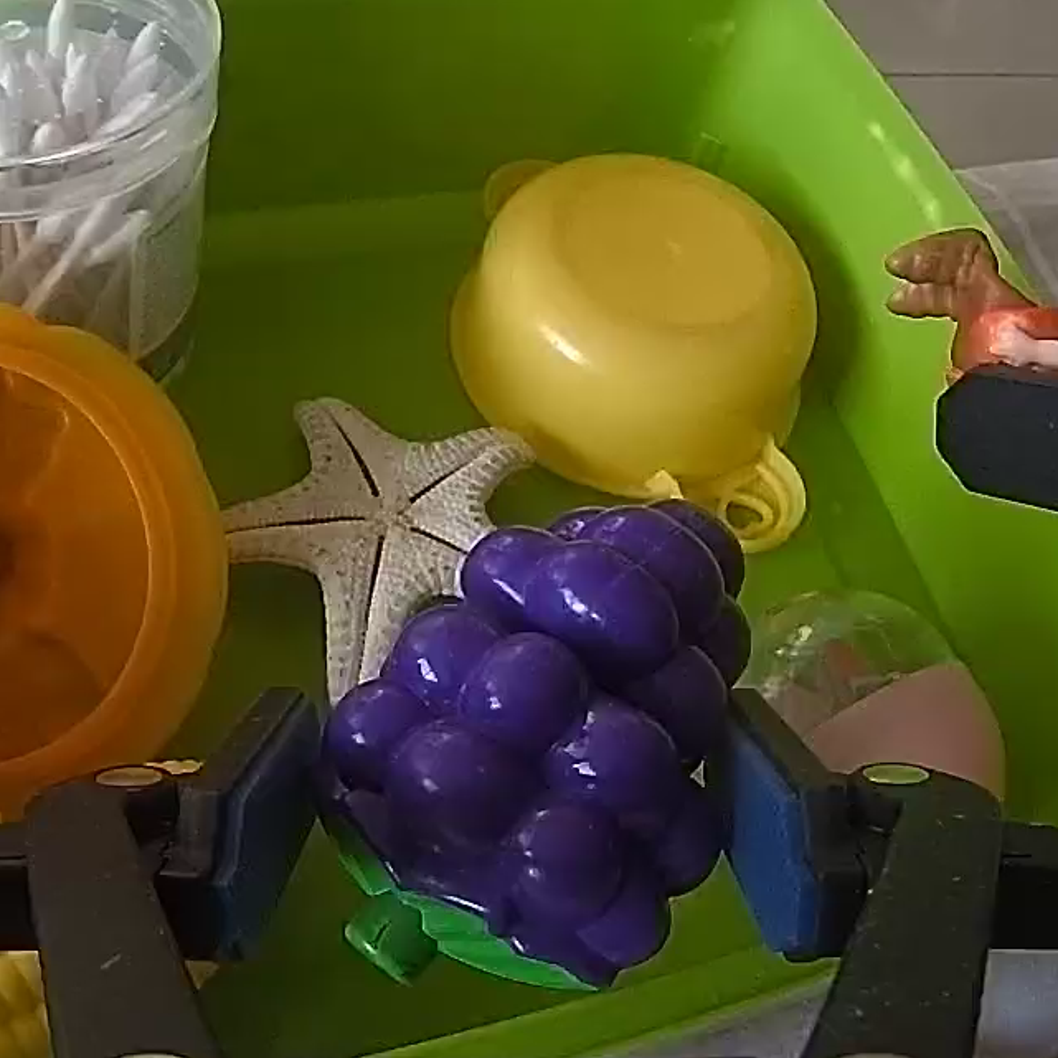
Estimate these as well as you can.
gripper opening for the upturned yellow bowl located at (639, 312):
7.0 cm
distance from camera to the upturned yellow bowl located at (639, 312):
23.4 cm
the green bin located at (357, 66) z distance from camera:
25.3 cm
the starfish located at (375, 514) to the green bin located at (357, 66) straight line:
10.0 cm
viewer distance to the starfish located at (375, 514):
21.5 cm
